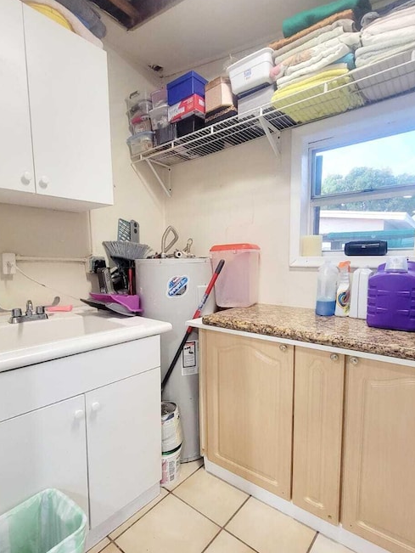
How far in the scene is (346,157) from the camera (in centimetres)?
159

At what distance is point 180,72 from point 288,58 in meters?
1.00

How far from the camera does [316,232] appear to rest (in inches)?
67.0

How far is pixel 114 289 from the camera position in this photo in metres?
1.75

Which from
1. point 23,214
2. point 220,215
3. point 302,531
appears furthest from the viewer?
point 220,215

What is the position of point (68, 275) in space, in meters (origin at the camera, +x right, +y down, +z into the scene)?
(-0.78, 0.00, 1.67)

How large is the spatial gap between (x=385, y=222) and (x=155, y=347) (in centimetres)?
130

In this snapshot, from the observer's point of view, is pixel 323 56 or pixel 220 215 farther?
pixel 220 215

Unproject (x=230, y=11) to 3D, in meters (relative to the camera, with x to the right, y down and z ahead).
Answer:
(0.12, -1.33, 1.55)

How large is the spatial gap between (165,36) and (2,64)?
0.98 m

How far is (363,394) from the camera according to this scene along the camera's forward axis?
102 centimetres

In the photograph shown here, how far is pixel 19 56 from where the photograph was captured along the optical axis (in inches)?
46.7

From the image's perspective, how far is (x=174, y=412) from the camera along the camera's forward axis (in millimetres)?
1522

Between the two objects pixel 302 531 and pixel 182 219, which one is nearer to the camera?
pixel 302 531

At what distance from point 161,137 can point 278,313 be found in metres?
1.24

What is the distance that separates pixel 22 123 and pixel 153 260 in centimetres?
77

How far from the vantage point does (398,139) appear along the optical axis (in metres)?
1.44

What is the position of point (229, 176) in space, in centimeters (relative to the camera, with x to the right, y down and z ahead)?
(14, -63, 189)

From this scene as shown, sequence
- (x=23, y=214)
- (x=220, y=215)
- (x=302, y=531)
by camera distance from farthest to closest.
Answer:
1. (x=220, y=215)
2. (x=23, y=214)
3. (x=302, y=531)

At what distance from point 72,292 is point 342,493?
5.26 ft

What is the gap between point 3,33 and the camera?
45.0 inches

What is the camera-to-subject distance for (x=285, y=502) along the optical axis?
1259 mm
